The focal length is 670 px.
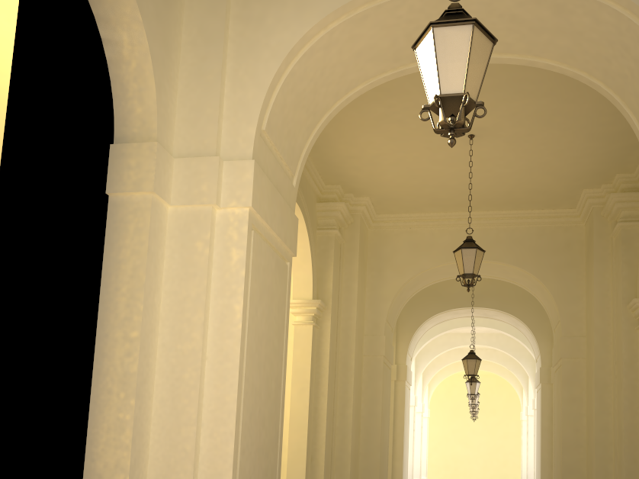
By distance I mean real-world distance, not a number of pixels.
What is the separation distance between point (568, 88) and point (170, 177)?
6.09 m

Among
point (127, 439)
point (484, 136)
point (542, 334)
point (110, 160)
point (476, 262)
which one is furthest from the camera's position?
point (542, 334)

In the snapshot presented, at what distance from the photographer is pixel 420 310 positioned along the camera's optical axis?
18466 millimetres

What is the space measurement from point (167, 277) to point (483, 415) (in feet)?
116

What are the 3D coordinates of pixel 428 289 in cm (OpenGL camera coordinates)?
(305, -138, -1861)

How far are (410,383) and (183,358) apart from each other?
14.2m

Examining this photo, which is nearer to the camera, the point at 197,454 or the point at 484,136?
the point at 197,454

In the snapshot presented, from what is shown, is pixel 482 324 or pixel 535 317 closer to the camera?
pixel 535 317

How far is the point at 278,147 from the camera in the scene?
267 inches

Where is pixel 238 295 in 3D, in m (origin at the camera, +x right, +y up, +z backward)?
(-0.69, -0.48, -5.74)

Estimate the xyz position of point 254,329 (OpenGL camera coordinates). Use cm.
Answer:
(-58, -80, -595)

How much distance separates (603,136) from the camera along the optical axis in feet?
35.4

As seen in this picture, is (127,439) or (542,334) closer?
(127,439)

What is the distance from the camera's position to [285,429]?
12.0m

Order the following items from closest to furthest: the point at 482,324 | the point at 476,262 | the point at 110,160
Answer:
1. the point at 110,160
2. the point at 476,262
3. the point at 482,324

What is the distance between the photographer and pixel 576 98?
9.83m

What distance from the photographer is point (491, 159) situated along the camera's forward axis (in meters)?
11.8

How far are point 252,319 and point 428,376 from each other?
2577 centimetres

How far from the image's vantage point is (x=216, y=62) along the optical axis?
637 cm

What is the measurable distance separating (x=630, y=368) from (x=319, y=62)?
7.73 metres

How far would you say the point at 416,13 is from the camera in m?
6.71

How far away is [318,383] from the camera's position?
1214 cm

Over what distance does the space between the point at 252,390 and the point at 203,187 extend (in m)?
1.80
